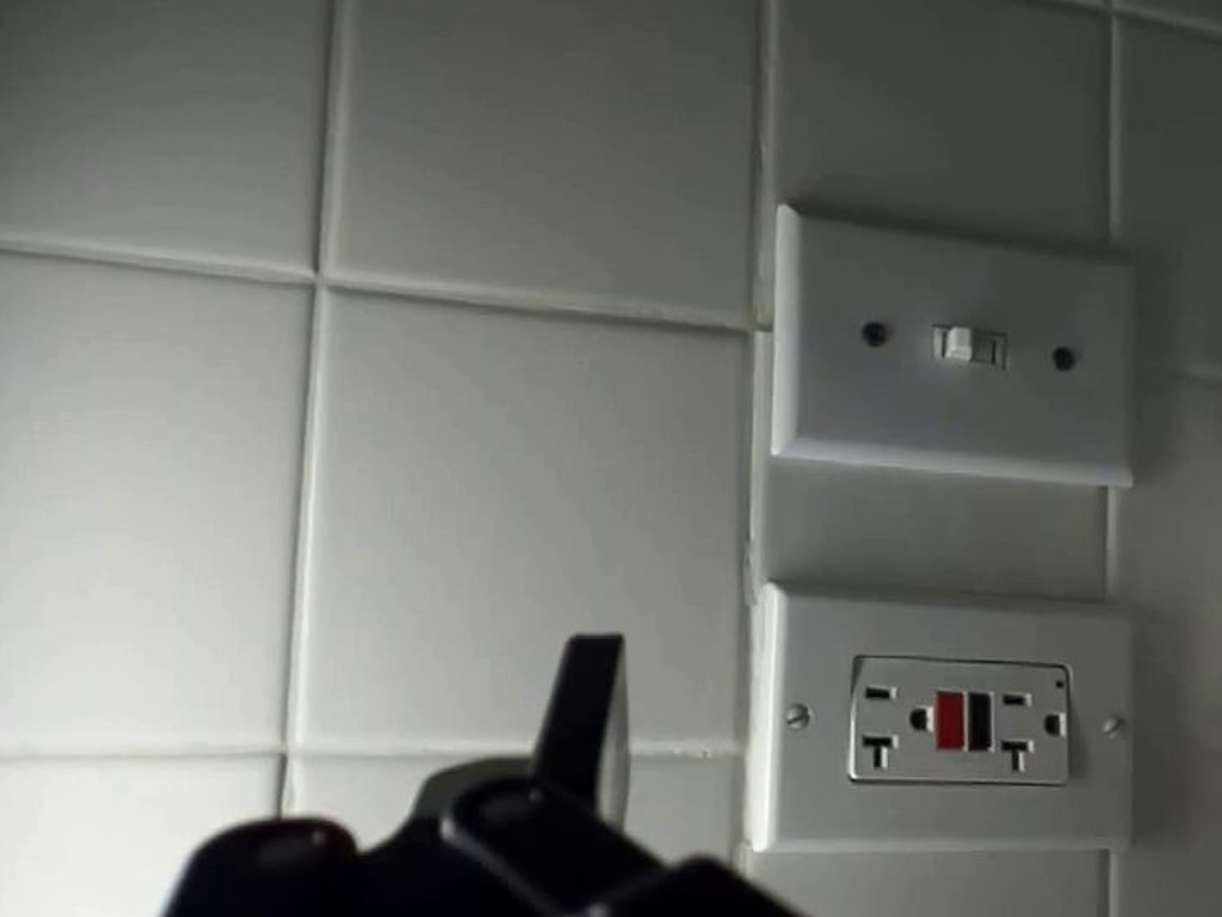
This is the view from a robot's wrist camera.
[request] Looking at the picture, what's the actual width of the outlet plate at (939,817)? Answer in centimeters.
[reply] 7 centimeters
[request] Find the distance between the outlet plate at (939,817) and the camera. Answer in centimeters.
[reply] 34 centimeters
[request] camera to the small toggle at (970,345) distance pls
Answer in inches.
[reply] 14 inches
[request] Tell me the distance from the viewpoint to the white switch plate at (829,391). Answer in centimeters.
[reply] 34 centimeters
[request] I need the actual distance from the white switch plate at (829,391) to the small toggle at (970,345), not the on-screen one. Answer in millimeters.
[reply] 46 millimeters
